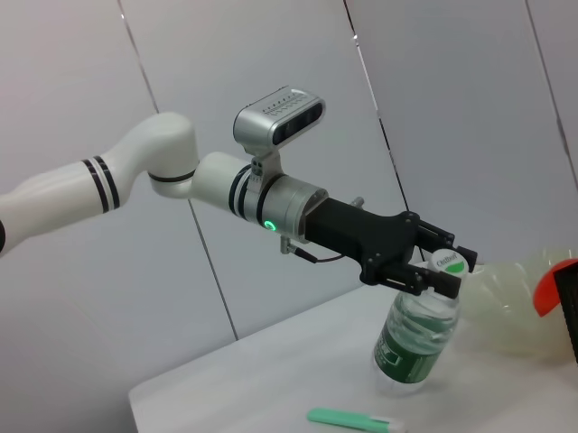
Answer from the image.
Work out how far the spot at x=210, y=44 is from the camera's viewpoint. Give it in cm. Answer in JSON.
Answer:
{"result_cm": 94.7}
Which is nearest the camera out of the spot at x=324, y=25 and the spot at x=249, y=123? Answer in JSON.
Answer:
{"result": "spot at x=249, y=123"}
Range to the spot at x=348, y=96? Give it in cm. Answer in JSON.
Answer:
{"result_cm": 103.4}
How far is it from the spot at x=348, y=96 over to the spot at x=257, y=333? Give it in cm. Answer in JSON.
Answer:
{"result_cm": 46.9}
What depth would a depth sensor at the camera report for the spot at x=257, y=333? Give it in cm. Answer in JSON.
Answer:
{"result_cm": 96.8}
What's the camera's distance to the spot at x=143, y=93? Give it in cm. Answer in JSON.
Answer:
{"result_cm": 90.7}
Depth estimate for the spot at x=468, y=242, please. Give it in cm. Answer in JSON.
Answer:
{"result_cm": 95.3}
